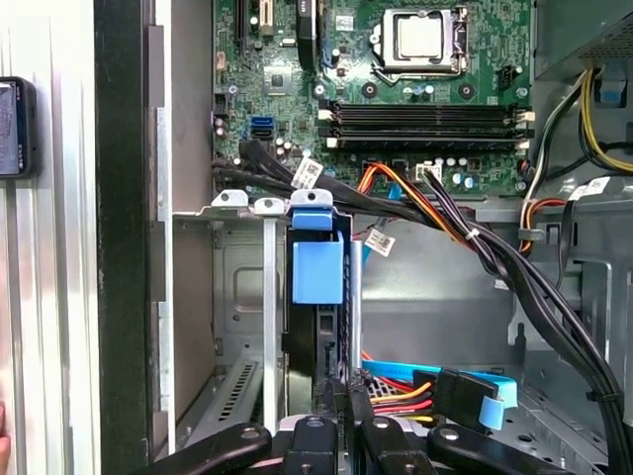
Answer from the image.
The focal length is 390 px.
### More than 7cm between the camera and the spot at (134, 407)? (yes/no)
Yes

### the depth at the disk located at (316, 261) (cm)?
16.5cm

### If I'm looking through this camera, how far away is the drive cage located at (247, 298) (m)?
0.323m

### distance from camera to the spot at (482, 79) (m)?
0.303m

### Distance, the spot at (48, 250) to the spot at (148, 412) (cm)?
24.0cm

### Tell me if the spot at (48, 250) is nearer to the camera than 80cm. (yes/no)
Yes

